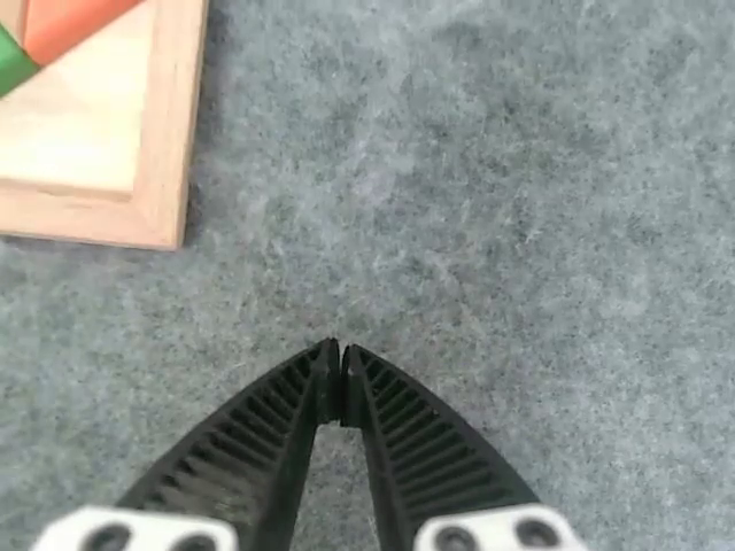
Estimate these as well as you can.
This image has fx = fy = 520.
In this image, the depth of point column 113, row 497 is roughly twelve centimetres.
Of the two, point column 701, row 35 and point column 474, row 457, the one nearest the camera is point column 474, row 457.
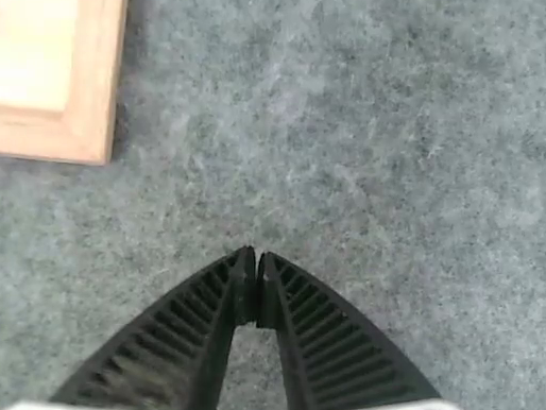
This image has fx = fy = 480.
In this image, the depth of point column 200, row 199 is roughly thirteen centimetres.
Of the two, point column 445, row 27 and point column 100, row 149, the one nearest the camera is point column 100, row 149.
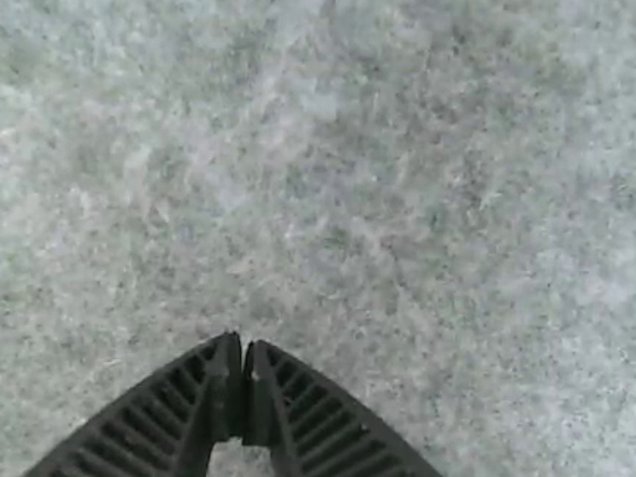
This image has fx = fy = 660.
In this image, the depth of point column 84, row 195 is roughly thirteen centimetres.
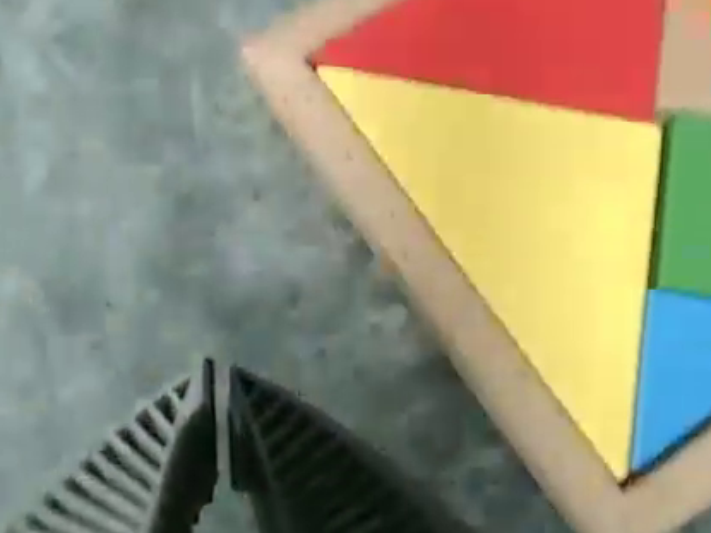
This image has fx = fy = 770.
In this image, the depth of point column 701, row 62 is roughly sixteen centimetres.
